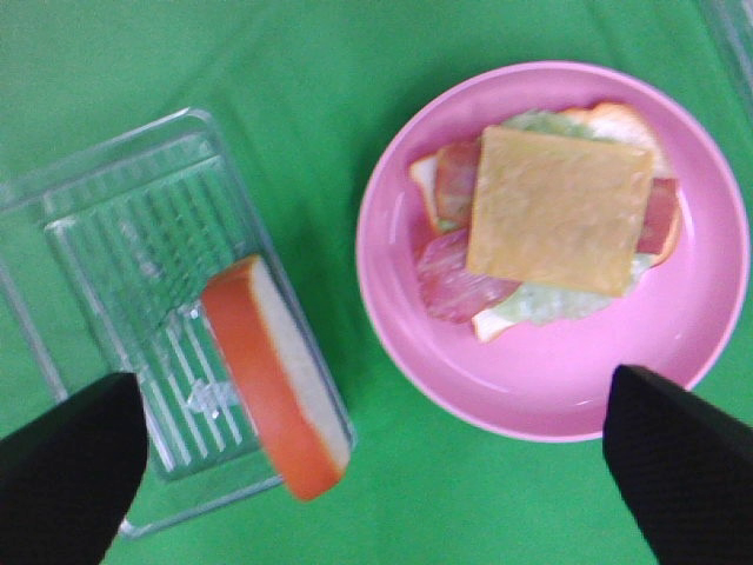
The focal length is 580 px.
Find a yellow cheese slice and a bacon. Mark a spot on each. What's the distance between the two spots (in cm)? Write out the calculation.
Yellow cheese slice: at (560, 200), depth ~ 30.7 cm
Bacon: at (453, 293), depth ~ 31.5 cm
Offset in the image plane ~ 7.4 cm
Depth offset = 31.5 - 30.7 = 0.8 cm
Straight-line distance = sqrt(offset in the image plane**2 + depth offset**2) = sqrt(7.4**2 + 0.8**2) = 7.4 cm
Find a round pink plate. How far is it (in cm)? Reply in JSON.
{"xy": [534, 385], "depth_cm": 33.8}
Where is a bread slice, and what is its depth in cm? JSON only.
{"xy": [288, 403], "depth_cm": 20.9}
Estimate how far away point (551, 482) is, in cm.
35.1
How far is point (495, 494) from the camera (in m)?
0.352
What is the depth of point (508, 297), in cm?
31.2
